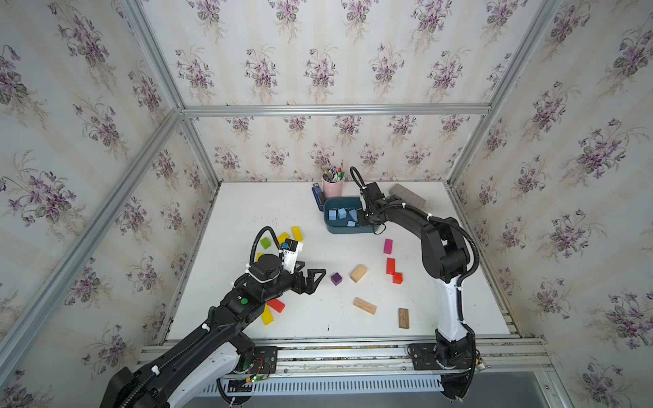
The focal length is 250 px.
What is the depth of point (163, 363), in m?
0.435
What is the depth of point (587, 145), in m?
0.652
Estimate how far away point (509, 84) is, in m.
0.881
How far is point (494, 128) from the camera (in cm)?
98.7
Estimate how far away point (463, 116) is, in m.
1.023
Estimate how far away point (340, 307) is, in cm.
84.8
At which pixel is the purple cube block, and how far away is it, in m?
(336, 278), 0.890 m
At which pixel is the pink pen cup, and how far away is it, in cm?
(330, 190), 113.2 cm
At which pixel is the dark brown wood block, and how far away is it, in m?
(403, 313), 0.826 m
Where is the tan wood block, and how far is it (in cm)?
(361, 269), 91.9 cm
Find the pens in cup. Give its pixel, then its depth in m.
(332, 175), 1.125 m
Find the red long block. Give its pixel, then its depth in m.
(390, 261), 0.954 m
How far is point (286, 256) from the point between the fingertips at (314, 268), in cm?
12.3
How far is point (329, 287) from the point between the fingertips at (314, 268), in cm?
17.5
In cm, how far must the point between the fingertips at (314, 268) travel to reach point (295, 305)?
18.4
